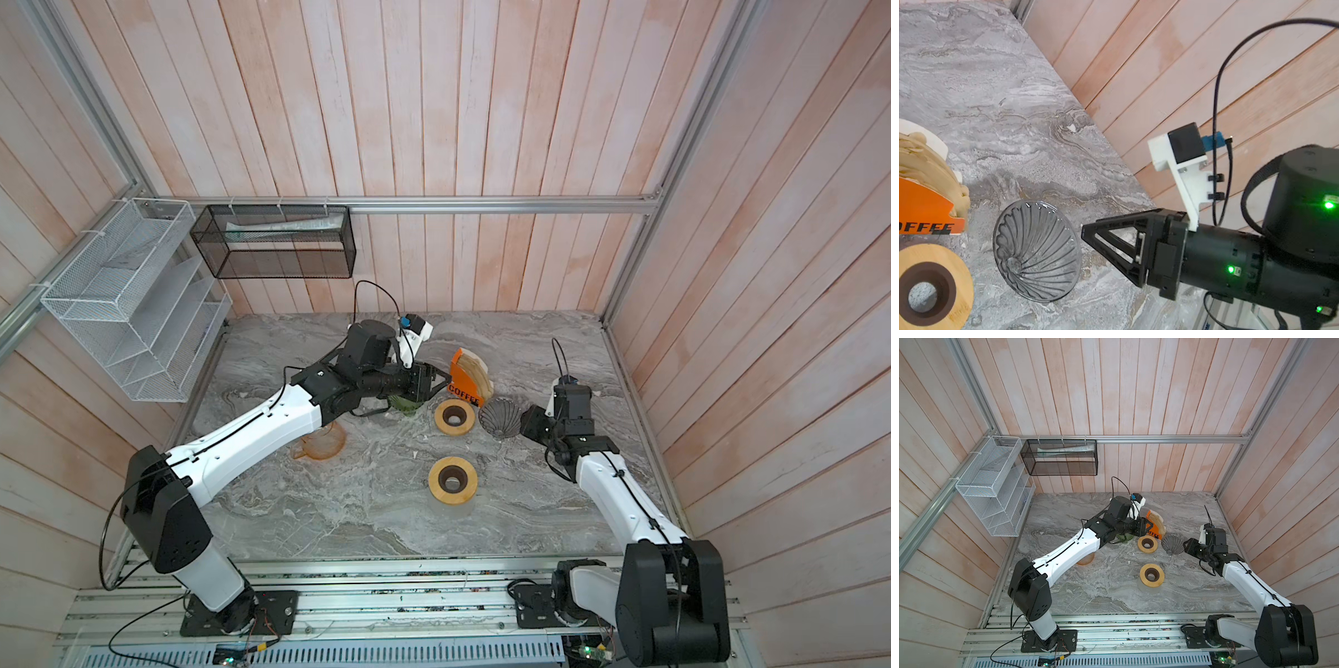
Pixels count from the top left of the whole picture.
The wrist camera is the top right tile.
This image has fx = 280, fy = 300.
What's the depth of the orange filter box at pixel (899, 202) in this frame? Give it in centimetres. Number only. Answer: 22.2
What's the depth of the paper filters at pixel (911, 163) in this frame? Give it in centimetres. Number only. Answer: 23.3
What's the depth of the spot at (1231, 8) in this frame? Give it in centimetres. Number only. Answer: 53.7
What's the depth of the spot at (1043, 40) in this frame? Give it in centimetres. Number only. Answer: 68.1
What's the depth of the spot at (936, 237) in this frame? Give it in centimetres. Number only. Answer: 29.1
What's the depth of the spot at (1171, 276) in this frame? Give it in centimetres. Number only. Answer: 25.7
